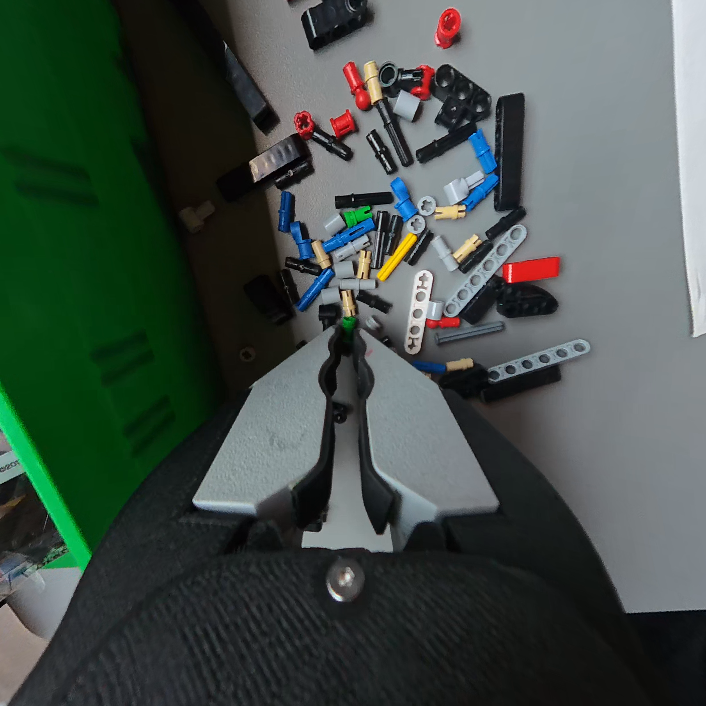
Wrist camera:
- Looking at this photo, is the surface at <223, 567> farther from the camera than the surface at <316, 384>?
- No.
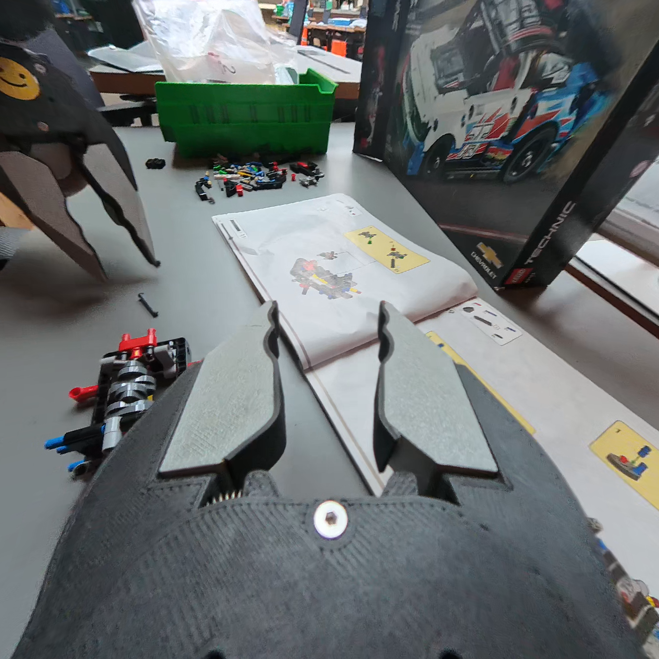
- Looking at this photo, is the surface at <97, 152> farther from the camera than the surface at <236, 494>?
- Yes.
